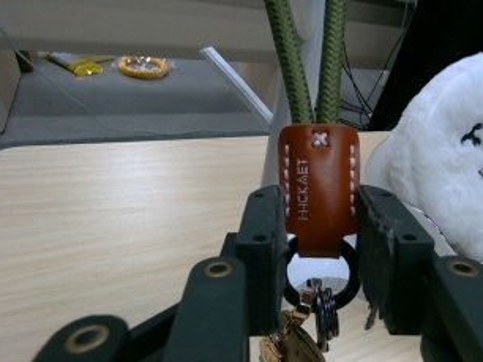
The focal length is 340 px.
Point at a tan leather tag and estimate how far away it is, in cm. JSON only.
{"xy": [318, 146], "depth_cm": 8.4}
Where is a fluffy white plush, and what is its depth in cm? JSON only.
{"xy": [480, 177], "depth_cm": 24.7}
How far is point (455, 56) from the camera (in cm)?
123.6
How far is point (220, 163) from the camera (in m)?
0.382
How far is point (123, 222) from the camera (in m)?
0.289
